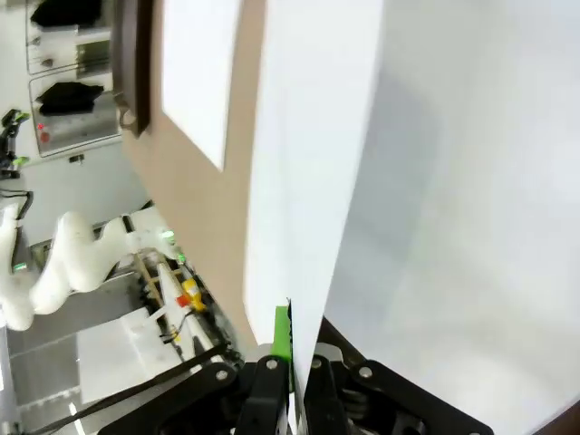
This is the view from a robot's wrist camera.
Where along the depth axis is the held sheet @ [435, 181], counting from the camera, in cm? 15 centimetres
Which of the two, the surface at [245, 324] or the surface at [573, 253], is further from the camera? the surface at [245, 324]
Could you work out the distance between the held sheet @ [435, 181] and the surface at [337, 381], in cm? 11 centimetres
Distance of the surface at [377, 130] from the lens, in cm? 17 centimetres
